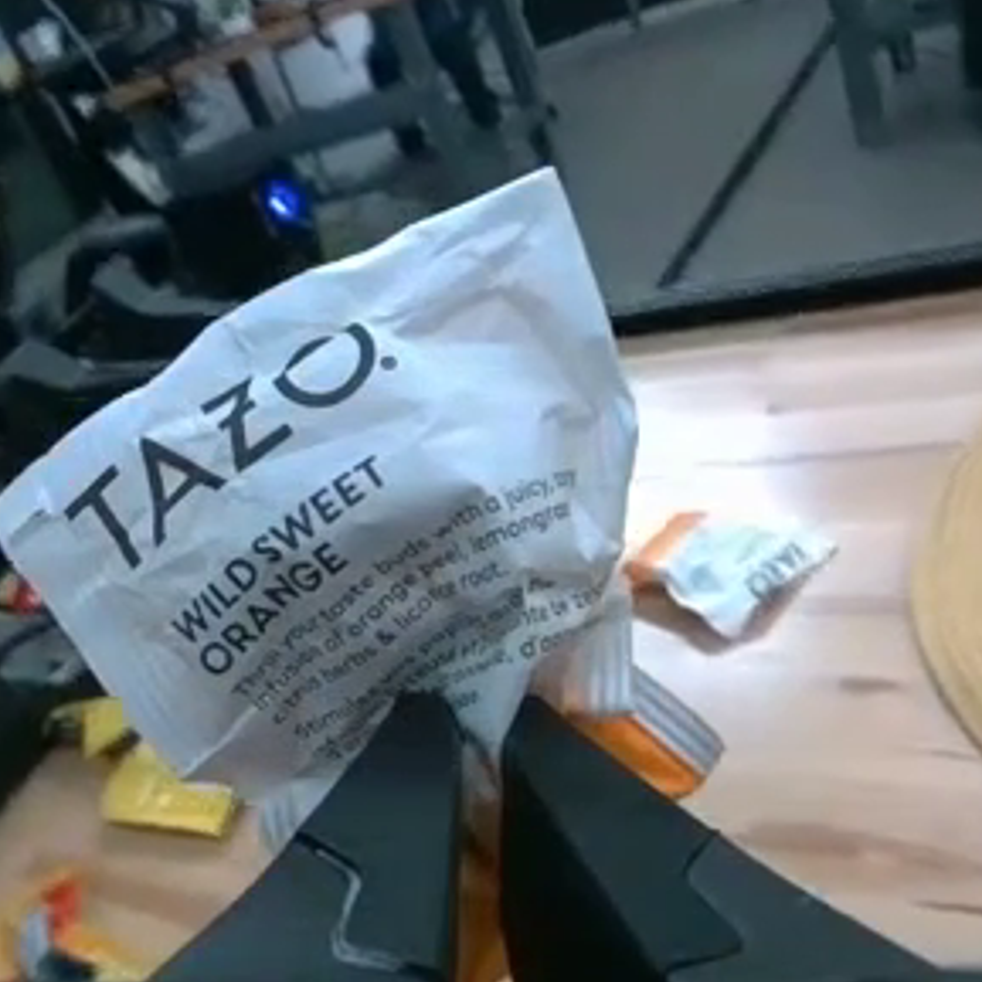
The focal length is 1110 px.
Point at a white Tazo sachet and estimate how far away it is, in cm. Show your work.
Pixel: (314, 535)
Endpoints: (87, 654), (633, 416)
Apparent size = sqrt((633 - 87)^2 + (654 - 416)^2) = 596 px
Physical size: about 5.9 cm
Depth = focal length * physical size / apparent size = 1110 * 5.9 / 596 = 11.0 cm
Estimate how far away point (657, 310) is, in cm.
63.8
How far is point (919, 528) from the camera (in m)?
0.423
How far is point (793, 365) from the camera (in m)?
0.552
